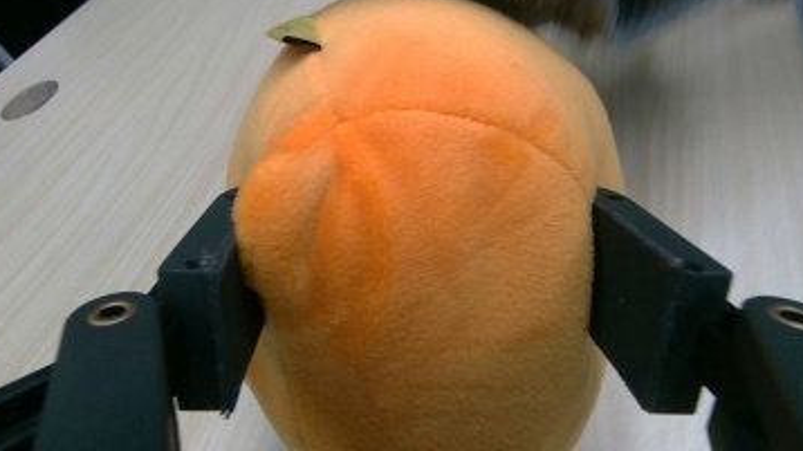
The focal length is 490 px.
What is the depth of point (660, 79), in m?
0.241
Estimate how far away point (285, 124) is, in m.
0.080
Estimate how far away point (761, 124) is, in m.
0.210
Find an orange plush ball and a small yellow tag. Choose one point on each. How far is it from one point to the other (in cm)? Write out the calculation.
Orange plush ball: pixel (425, 158), depth ≈ 7.6 cm
Small yellow tag: pixel (297, 32), depth ≈ 8.8 cm
Offset across the image ≈ 3.2 cm
Depth offset = 8.8 - 7.6 = 1.2 cm
Straight-line distance = √(offset across the image² + depth offset²) = √(3.2² + 1.2²) = 3.4 cm
